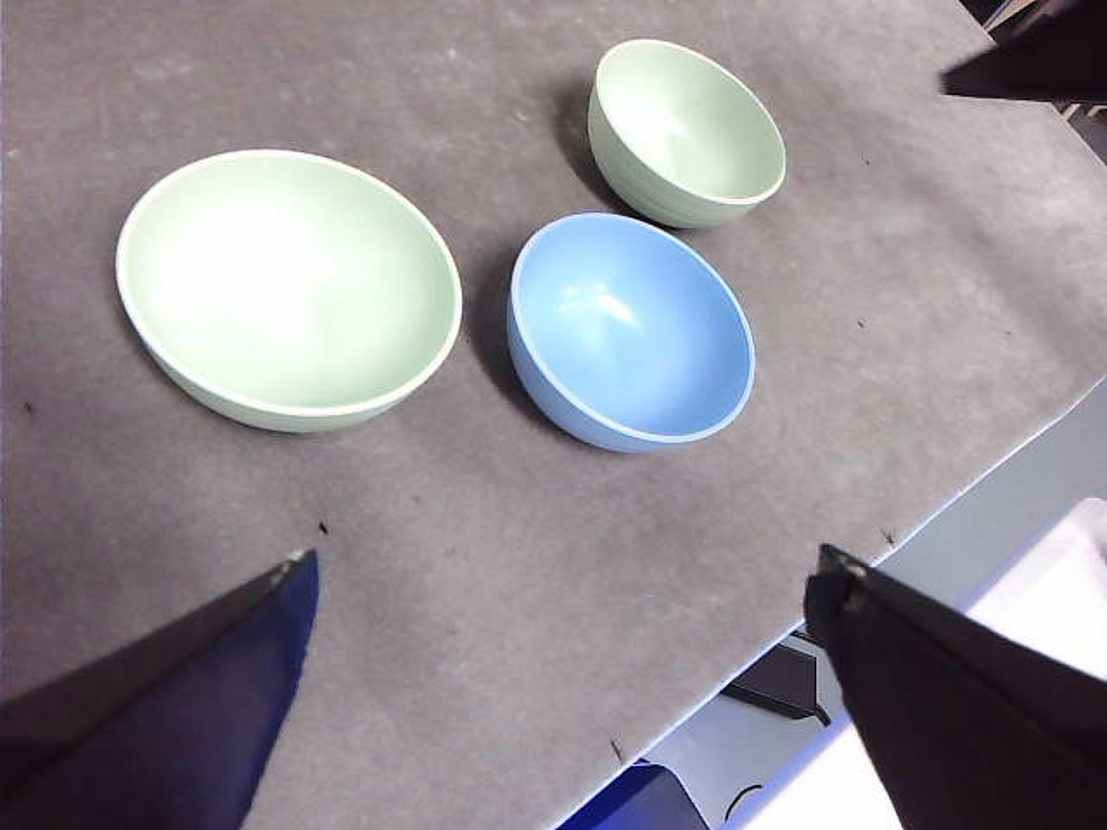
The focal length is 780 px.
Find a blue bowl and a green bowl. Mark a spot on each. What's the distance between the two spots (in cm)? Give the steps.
Blue bowl: at (628, 332), depth ≈ 45.1 cm
Green bowl: at (289, 289), depth ≈ 38.0 cm
Gap in the image plane ≈ 17.0 cm
Depth gap = 45.1 − 38.0 = 7.1 cm
Total distance = √(gap in the image plane² + depth gap²) = √(17.0² + 7.1²) = 18.4 cm
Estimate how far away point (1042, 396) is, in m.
0.603
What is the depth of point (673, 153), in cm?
56.0
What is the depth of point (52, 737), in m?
0.076
